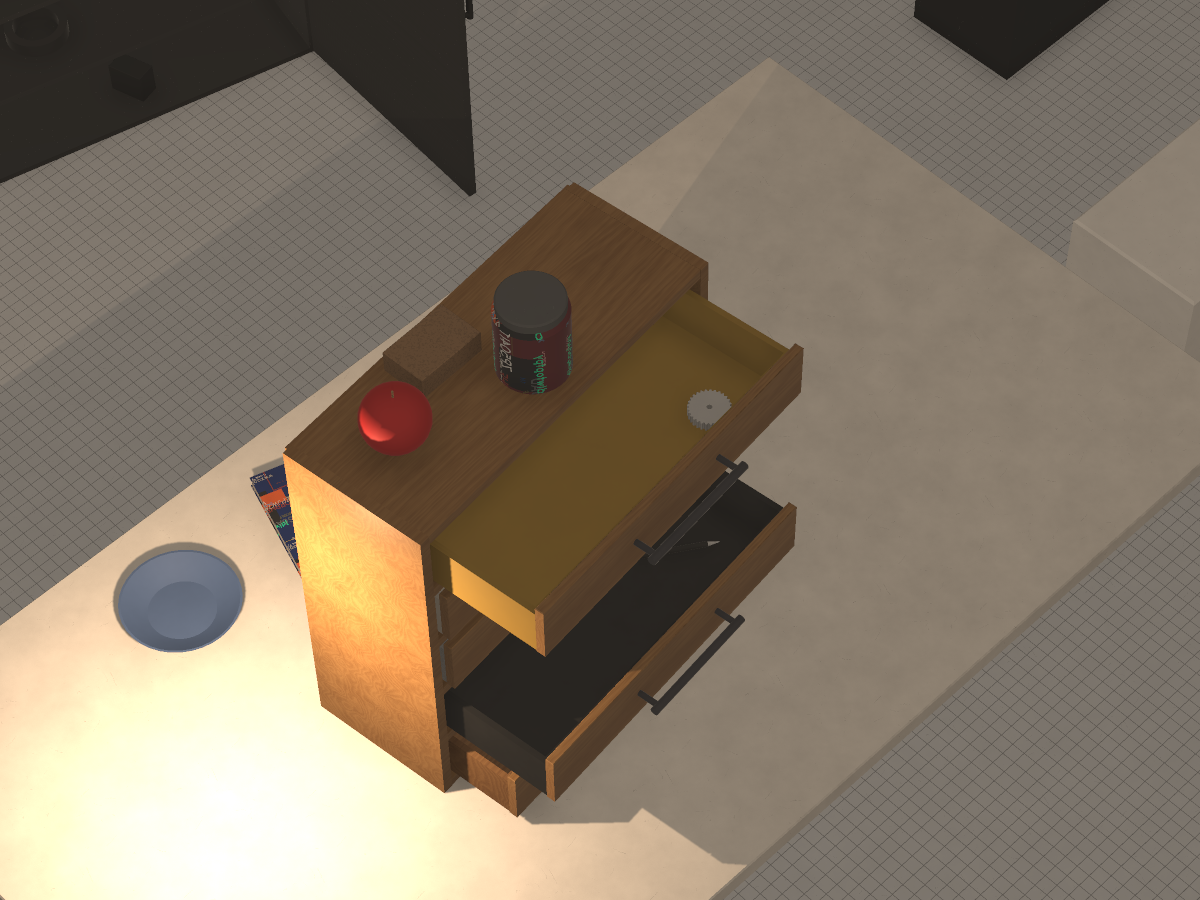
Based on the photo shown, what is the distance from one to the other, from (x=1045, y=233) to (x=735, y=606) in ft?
5.101

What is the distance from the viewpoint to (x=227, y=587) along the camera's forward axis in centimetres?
398.7

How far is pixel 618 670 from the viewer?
3783 mm

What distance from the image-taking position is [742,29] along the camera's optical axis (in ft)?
17.916

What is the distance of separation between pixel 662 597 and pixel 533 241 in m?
0.484

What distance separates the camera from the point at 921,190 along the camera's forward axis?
439.5cm

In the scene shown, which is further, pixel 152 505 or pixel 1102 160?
pixel 1102 160

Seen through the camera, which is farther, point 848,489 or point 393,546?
point 848,489

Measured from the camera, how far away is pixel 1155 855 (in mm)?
4475

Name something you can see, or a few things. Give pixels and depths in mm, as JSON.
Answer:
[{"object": "gear", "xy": [707, 408], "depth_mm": 3630}, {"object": "jar", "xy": [532, 332], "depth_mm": 3439}]

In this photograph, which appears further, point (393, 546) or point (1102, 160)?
point (1102, 160)

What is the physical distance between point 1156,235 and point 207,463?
1502 millimetres

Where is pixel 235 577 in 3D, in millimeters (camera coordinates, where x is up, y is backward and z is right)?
(-161, -3984, -459)

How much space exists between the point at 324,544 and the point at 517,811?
1.431ft

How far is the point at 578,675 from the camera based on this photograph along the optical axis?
12.399ft

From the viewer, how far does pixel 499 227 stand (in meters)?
5.195

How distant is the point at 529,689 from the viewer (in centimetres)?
376.8

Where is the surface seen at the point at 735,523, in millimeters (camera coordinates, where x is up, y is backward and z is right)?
(-91, -3911, 168)
